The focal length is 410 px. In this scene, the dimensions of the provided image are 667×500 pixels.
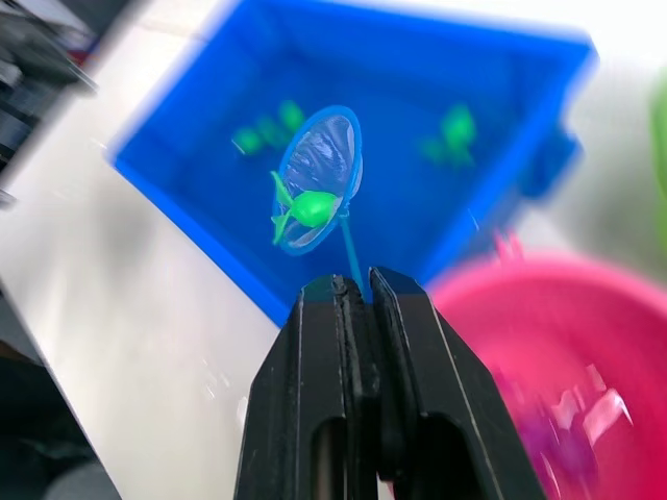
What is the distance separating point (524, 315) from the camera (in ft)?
0.596

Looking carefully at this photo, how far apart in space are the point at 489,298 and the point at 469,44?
0.453ft

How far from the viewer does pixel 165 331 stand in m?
0.338

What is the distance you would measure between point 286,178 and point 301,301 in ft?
0.565

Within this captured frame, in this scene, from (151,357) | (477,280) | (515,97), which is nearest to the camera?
(477,280)

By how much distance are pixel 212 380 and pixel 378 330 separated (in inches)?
10.06

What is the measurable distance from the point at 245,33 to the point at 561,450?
374 millimetres

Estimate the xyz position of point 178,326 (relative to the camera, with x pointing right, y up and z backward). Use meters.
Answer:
(-0.127, -0.065, -0.333)

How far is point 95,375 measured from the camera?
1.164 feet

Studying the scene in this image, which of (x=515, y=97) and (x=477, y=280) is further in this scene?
(x=515, y=97)

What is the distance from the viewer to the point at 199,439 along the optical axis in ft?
0.923

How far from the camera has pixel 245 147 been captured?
1.135 feet

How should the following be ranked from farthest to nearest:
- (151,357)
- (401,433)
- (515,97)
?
(151,357) > (515,97) > (401,433)

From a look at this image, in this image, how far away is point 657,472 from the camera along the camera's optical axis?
0.523 ft

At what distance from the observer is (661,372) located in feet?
0.502

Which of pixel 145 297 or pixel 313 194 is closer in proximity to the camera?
pixel 313 194

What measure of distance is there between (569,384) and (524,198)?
10.0 centimetres

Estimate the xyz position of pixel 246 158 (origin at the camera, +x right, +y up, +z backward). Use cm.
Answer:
(-7.4, 7.6, -34.6)

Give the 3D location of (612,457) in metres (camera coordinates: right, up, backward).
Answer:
(0.117, -0.088, -0.168)

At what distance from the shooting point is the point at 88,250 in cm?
43.5

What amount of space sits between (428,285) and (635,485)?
0.378 ft

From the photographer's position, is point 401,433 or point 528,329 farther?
point 528,329

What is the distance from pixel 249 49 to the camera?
0.363 m
